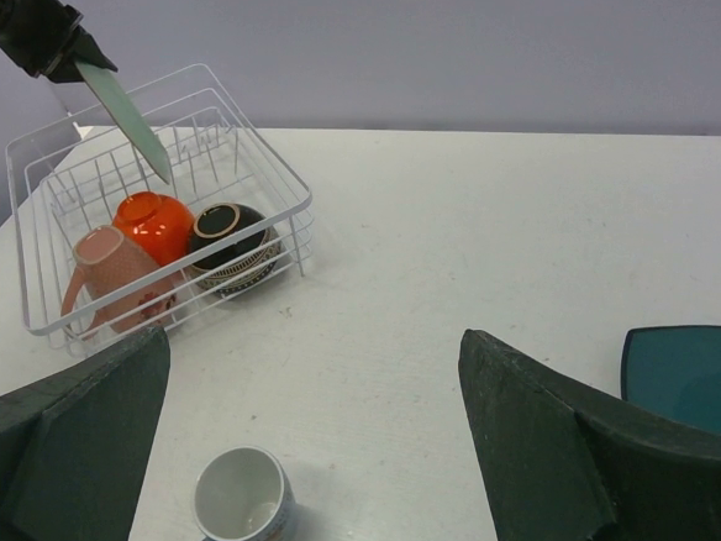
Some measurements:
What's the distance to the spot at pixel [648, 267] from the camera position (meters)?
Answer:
Close to 0.565 meters.
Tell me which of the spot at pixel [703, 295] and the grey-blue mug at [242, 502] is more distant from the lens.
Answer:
the spot at pixel [703, 295]
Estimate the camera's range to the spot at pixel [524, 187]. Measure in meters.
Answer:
Approximately 0.673 meters.
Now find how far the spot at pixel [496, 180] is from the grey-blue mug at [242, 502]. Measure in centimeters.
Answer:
Best guess: 47.9 centimeters.
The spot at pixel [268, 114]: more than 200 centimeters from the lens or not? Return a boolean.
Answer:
false
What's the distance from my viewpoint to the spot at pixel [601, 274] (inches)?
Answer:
Close to 22.3 inches.
